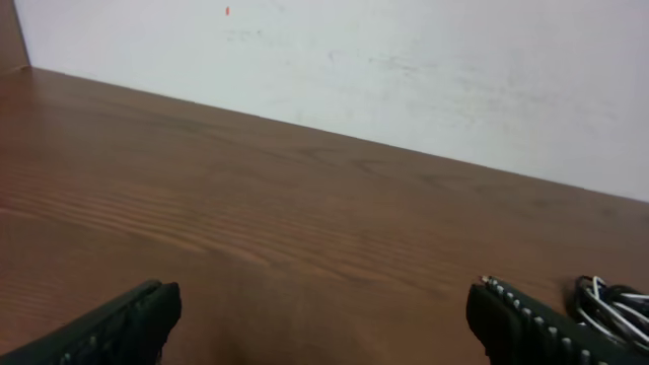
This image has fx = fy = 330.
Estimate the camera's range to the spot at (91, 269). Reply in plain English.
Answer:
In camera coordinates, the spot at (91, 269) has a depth of 27.1 centimeters.
distance camera the spot at (199, 187)
Reply in plain English.
Answer:
Looking through the camera, the spot at (199, 187) is about 39.4 centimeters away.
Let me know the depth of the spot at (509, 79). Reply in plain English.
Answer:
Along the camera's viewing axis, the spot at (509, 79) is 53.5 centimeters out.
Which of the spot at (64, 186) and the spot at (482, 53) is the camera farther from? Reply in plain English.
Answer:
Ranking the spot at (64, 186) and the spot at (482, 53) by depth, the farther comes out as the spot at (482, 53).
Distance of the spot at (592, 225) from the lens? Reply in plain English.
Answer:
Measured from the camera, the spot at (592, 225) is 51.4 centimeters away.
Can you tell how far the spot at (529, 74) is from the camera? Reply in plain English.
Answer:
The z-distance from the camera to the spot at (529, 74) is 52.9 centimeters.
How far do you reckon the spot at (482, 53) is from the spot at (64, 186)? Reply in plain English.
Answer:
The spot at (482, 53) and the spot at (64, 186) are 59.1 centimeters apart.
